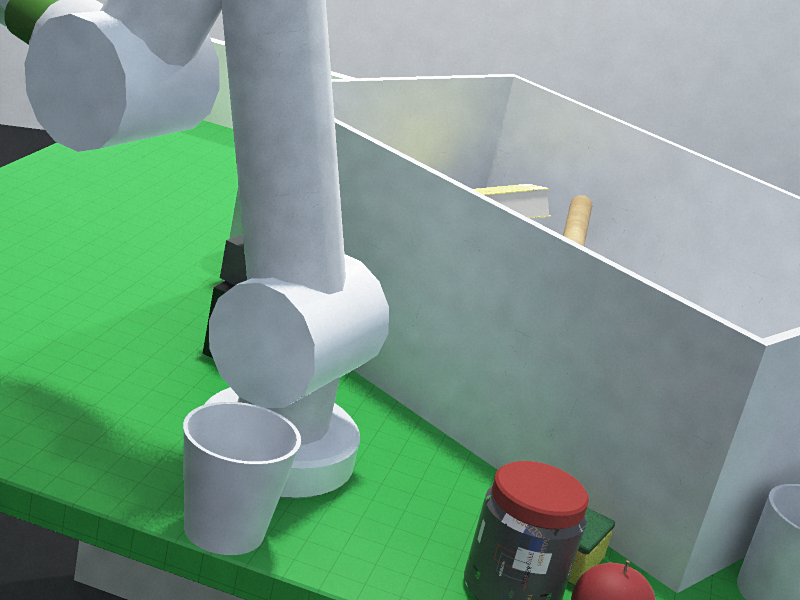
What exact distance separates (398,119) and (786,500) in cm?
62.6

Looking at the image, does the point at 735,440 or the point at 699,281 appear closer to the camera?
the point at 735,440

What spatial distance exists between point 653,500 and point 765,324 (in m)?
0.416

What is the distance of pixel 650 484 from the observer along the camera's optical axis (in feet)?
3.333

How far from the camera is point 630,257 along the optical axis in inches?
57.98

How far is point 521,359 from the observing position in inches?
43.01

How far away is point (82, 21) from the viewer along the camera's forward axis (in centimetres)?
92.6

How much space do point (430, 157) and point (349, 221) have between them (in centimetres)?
31.8

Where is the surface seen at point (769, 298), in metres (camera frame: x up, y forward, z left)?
(0.002, 1.356, -0.388)

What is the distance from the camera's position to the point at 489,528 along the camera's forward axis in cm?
92.3

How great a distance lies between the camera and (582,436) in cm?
105.7

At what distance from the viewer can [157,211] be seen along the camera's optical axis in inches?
59.58

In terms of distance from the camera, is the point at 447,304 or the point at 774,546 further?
the point at 447,304

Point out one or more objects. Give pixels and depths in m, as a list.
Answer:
- jar (527, 534): 0.904 m

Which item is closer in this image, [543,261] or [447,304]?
[543,261]

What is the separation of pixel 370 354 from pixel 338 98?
415 mm

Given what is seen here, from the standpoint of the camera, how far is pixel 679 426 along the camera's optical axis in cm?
98.9

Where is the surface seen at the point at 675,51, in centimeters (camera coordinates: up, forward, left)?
(91.0, 472.4, -100.9)
